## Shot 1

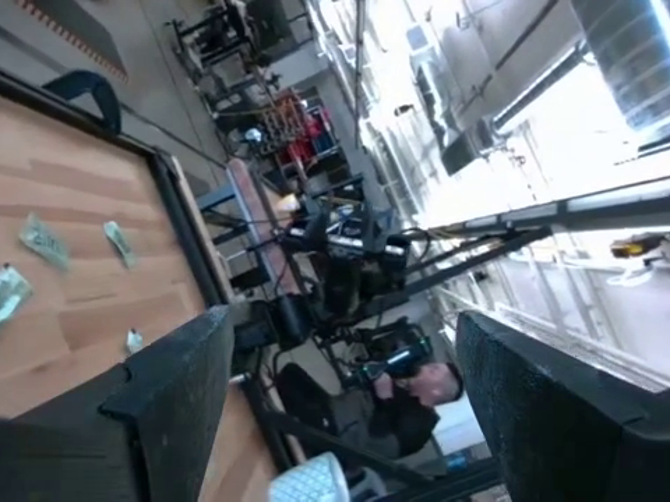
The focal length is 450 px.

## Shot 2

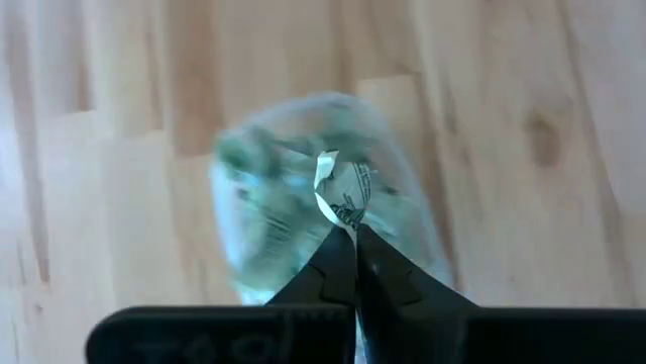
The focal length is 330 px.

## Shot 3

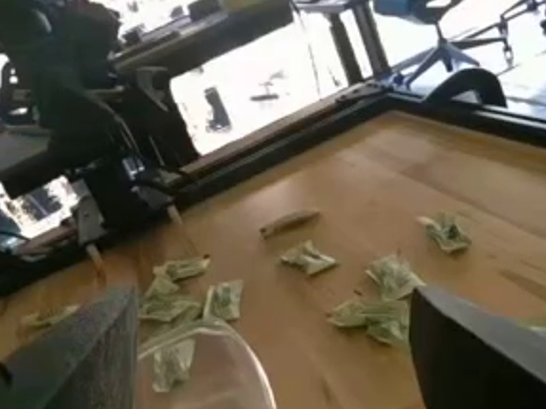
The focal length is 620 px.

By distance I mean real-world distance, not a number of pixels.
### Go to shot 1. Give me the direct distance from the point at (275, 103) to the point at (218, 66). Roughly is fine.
0.7 meters

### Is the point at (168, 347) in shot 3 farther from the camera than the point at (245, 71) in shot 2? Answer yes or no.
yes

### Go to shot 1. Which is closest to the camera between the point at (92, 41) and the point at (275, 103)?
the point at (92, 41)

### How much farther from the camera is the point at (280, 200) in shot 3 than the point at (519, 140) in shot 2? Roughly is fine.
0.5 meters

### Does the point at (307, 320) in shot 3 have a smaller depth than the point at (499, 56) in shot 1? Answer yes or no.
yes

